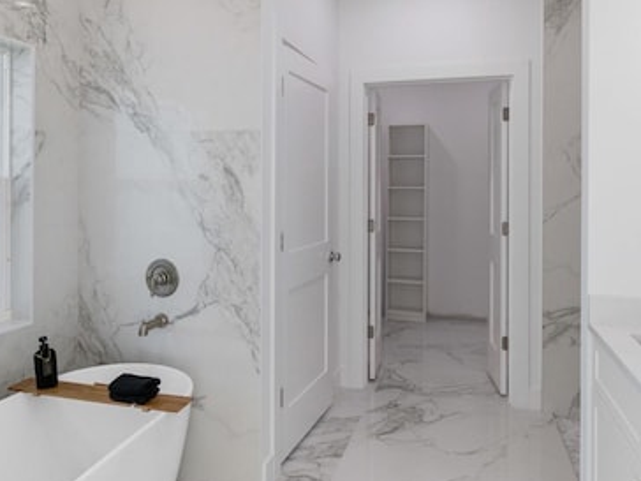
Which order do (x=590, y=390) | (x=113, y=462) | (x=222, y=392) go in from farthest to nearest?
(x=222, y=392), (x=590, y=390), (x=113, y=462)

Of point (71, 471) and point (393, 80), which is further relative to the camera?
point (393, 80)

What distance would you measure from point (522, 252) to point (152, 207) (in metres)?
2.26

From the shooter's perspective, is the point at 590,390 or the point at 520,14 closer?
the point at 590,390

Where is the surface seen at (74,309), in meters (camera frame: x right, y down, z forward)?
(-1.21, 0.33, 2.68)

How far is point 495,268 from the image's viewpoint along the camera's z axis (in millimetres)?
3805

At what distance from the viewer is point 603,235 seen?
2.05 metres

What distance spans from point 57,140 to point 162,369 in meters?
1.18

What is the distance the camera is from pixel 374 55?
3.61 meters

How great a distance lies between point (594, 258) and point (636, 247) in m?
0.15

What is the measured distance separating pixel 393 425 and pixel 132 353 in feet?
5.12

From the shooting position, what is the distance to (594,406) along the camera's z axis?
205 centimetres

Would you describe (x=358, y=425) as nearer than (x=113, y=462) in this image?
No

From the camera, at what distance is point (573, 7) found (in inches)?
127

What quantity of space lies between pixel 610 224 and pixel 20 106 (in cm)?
248

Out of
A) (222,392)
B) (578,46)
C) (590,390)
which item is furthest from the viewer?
(578,46)

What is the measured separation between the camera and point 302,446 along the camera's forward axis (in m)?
3.00

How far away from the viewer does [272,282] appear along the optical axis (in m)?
2.56

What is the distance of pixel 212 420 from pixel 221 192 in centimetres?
104

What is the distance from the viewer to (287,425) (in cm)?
283

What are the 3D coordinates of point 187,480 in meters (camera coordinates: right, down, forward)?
(-0.62, 1.11, 2.61)

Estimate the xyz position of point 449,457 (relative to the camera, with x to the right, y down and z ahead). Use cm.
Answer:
(66, 110, 290)

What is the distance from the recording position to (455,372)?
4.21 m
